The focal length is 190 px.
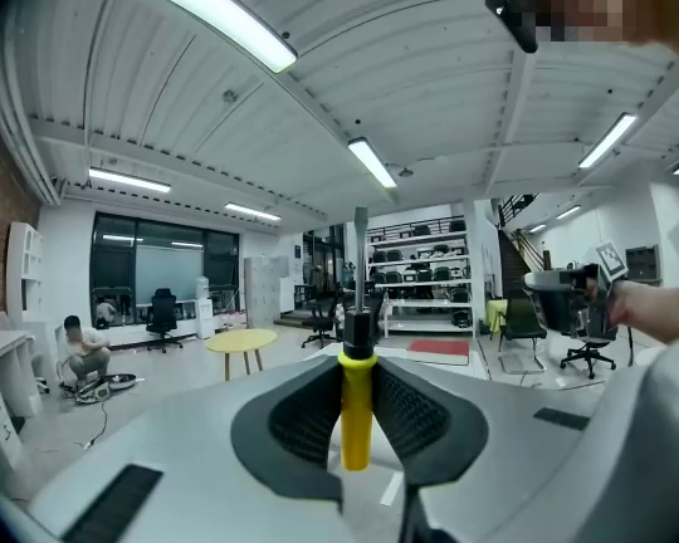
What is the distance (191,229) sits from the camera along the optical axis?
3943 mm

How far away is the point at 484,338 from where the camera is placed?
2651mm

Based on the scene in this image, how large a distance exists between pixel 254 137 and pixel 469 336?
14.865 ft

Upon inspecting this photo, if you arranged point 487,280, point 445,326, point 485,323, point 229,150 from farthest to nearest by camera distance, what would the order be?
point 487,280 > point 445,326 > point 485,323 > point 229,150

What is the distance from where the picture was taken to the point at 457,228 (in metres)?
3.070

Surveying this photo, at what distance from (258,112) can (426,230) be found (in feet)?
10.786

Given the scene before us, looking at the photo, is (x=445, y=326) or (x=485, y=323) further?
(x=445, y=326)

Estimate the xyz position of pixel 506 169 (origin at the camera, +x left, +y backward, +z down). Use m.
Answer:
(-2.894, -2.336, -1.785)

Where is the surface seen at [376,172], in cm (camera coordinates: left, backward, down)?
(-48.2, -230.0, -131.7)

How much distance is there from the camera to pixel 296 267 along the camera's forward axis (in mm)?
5938

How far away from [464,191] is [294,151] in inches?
129.81

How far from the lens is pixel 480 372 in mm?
578

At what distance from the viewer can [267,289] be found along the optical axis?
5.093m

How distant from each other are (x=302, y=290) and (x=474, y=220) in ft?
16.643

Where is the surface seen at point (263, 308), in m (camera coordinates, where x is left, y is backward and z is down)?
(2.056, -4.954, 1.010)

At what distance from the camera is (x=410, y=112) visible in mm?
1593

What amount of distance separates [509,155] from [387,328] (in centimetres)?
371.4

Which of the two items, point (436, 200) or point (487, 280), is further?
point (487, 280)

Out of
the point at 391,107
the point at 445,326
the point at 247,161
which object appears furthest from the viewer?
the point at 445,326

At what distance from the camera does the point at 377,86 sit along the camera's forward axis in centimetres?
129.1

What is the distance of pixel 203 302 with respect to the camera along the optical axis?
3.681 metres

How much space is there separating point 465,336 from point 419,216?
16.631 feet

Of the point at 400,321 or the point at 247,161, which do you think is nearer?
the point at 247,161
